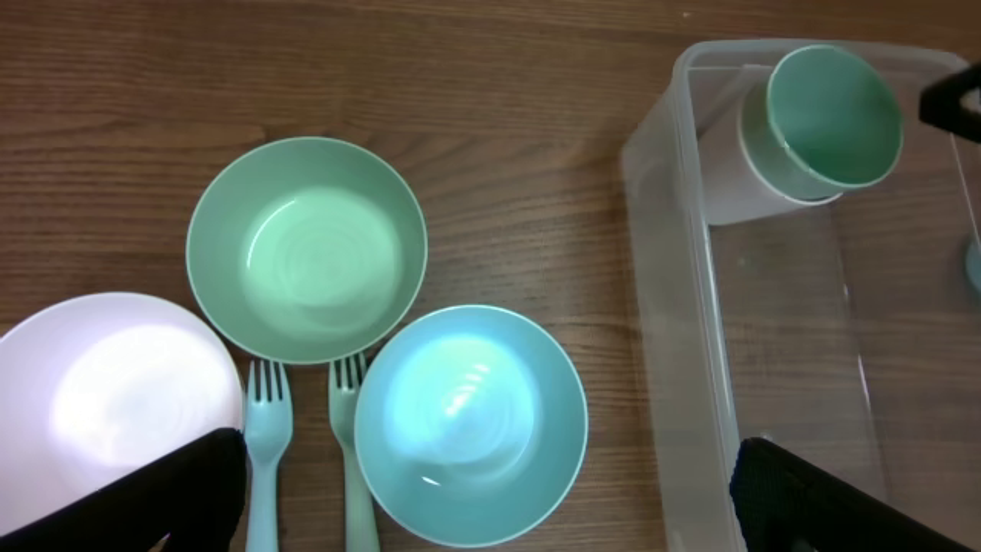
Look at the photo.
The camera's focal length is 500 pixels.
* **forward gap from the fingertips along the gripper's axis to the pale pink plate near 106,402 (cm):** 13.7
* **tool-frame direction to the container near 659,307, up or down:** down
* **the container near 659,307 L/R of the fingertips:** right
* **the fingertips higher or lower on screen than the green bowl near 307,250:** lower
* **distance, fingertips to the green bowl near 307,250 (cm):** 23.6
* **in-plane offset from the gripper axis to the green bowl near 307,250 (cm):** 11.0 to the left and 4.4 down
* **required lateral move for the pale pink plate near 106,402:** left
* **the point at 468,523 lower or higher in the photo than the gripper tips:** lower
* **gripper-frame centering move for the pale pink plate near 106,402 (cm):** 20.7 to the left and 10.5 down
